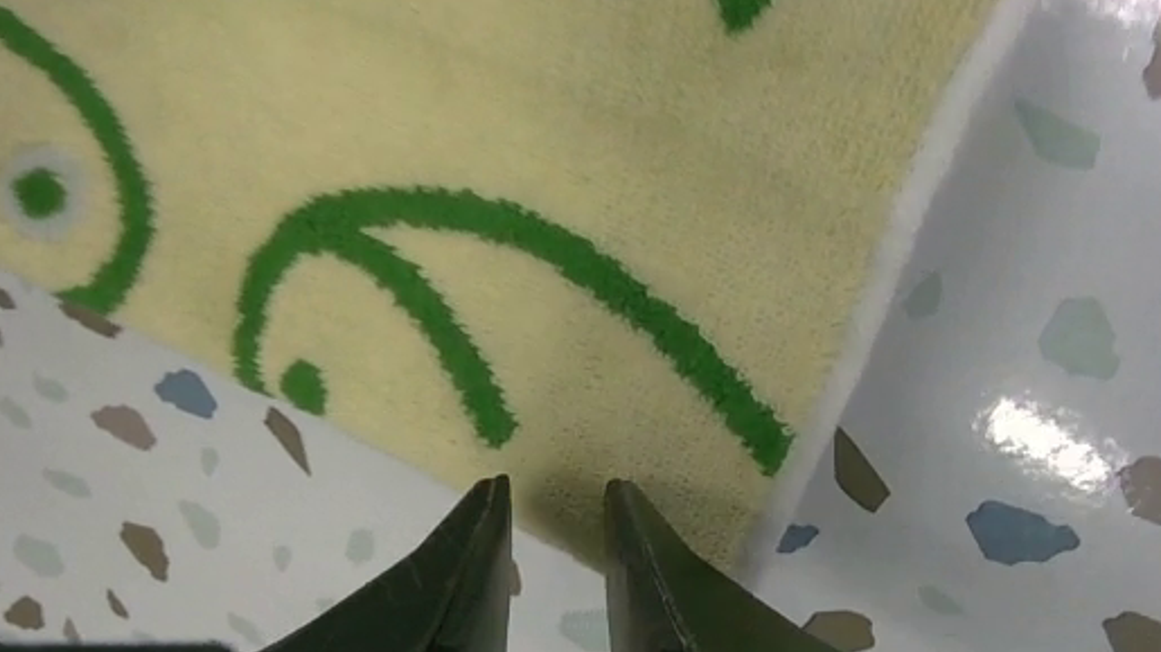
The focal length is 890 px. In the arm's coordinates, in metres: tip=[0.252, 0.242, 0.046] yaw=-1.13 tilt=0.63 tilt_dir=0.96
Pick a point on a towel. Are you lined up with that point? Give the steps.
Towel: at (503, 150)
Where the gripper would land if it went straight down: (586, 464)
Offset right in the image ≈ -0.016 m
Offset up in the image ≈ 0.056 m
Image right, in the arm's axes = (cos(yaw), sin(yaw)) = (cos(-1.13), sin(-1.13)) = (0.427, -0.904)
Image up, in the arm's axes = (-sin(yaw), cos(yaw)) = (0.904, 0.427)
Move = offset right * image right + offset up * image up = -0.016 * (0.427, -0.904) + 0.056 * (0.904, 0.427) = (0.044, 0.038) m
Target = tip + move = (0.252, 0.242) + (0.044, 0.038) = (0.296, 0.280) m
Distance to move = sqrt(0.044^2 + 0.038^2) = 0.058 m
Lined up (within 0.02 m)? 0.058 >= 0.02, so no
